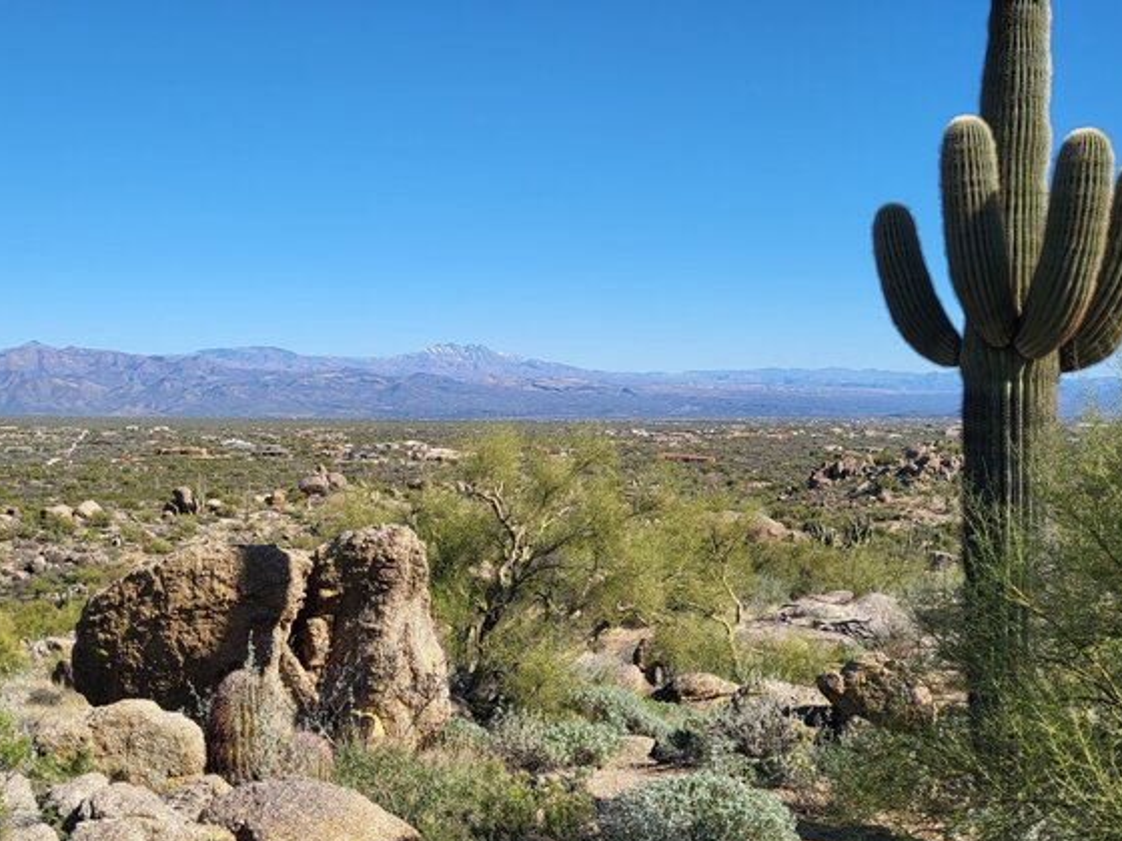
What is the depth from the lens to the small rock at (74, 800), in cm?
553.1
